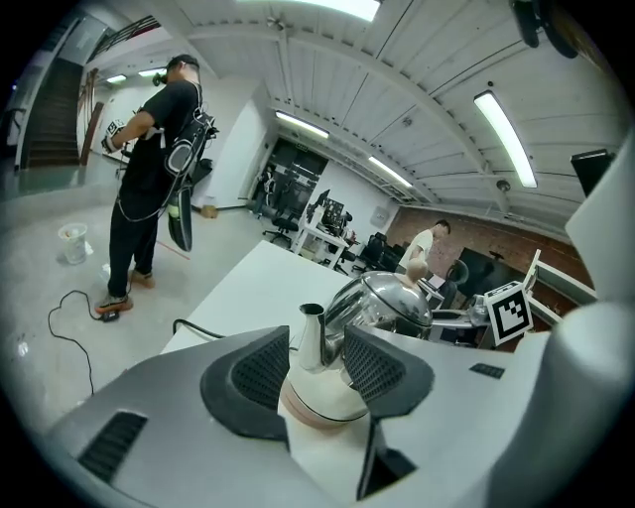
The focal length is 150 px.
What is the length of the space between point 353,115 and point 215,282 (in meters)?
3.446

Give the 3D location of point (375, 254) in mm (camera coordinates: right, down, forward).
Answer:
(1505, 22, 3826)

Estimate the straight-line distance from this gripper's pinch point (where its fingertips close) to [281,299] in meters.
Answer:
0.289

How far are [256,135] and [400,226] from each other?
5.005 metres

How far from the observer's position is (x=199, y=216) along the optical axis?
2340mm

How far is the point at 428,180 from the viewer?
9.652ft

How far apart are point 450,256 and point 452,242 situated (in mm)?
344

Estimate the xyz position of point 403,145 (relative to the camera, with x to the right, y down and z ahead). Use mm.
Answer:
(1648, -2115, 2320)

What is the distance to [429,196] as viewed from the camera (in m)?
3.408

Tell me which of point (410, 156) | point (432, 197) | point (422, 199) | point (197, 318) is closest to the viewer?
point (197, 318)

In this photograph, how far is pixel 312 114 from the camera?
2638 mm

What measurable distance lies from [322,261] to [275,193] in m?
2.690

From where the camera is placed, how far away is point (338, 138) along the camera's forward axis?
2.964m

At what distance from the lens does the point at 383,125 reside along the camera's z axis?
2071 mm

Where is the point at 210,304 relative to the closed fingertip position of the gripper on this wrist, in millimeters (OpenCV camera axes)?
(-214, 43, 133)

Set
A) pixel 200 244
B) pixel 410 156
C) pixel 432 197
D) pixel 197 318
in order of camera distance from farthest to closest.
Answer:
pixel 432 197 > pixel 410 156 > pixel 200 244 > pixel 197 318

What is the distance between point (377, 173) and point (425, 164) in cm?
149.5

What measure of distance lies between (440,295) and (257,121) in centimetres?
517.2

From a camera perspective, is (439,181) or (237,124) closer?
(237,124)

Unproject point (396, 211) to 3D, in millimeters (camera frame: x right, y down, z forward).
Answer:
(2602, -1405, 4607)

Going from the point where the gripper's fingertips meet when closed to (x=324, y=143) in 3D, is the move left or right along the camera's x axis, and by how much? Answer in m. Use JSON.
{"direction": "right", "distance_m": 0.164}

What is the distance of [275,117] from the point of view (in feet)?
10.421

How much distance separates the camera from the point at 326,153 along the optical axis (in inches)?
159.56

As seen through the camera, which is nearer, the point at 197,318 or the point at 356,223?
the point at 197,318

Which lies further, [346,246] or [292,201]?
[292,201]

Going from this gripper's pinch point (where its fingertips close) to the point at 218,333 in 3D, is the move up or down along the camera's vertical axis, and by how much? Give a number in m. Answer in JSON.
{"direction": "down", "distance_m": 0.078}

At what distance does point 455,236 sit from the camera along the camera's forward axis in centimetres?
268.5
